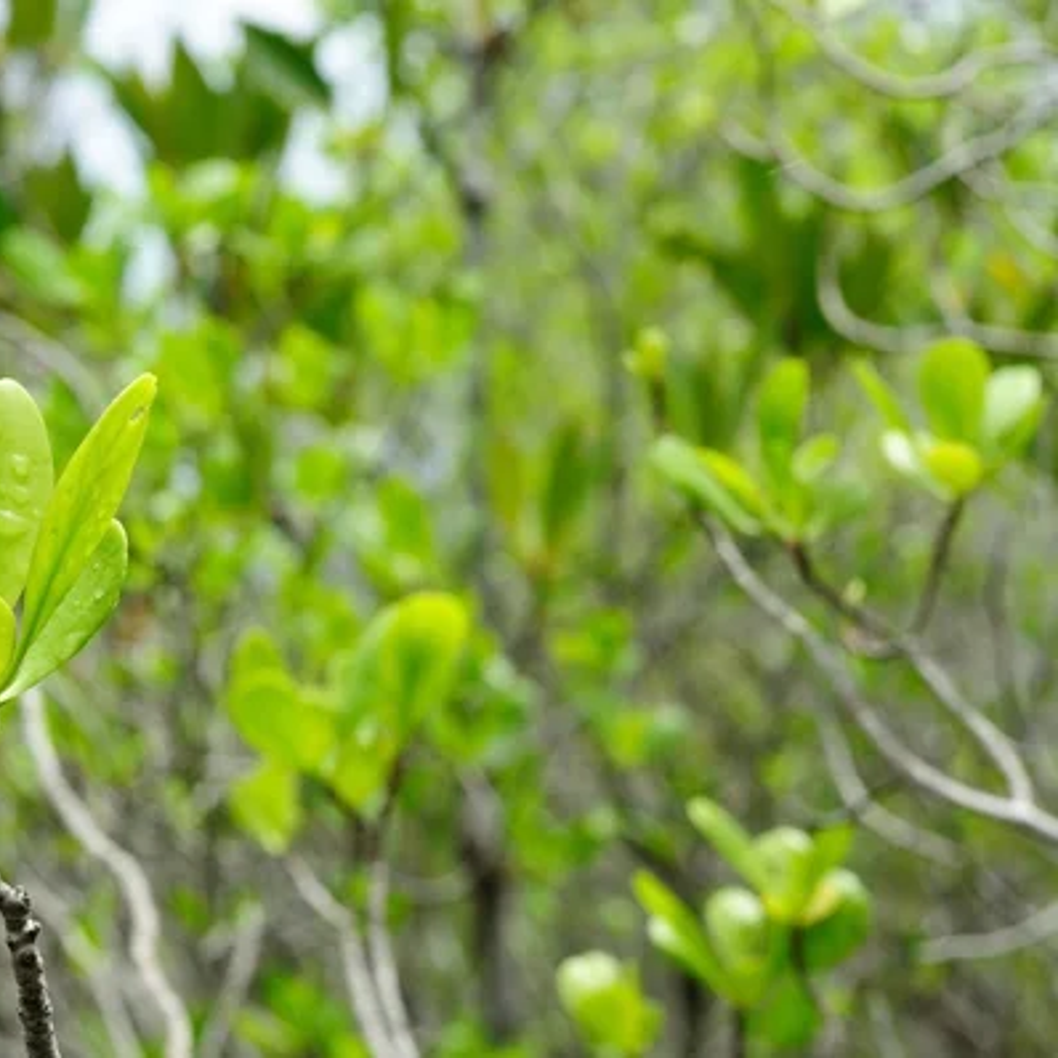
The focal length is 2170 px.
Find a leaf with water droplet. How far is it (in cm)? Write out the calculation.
Location: (83, 506)
Edge pixels: (19, 657), (144, 376)
Apparent size = √((144 − 19)² + (657 − 376)²) = 308 px
True size ≈ 5.9 cm
Depth = focal length × true size / apparent size = 2170 × 5.9 / 308 = 41.6 cm
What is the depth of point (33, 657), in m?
0.43
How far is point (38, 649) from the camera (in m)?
0.43
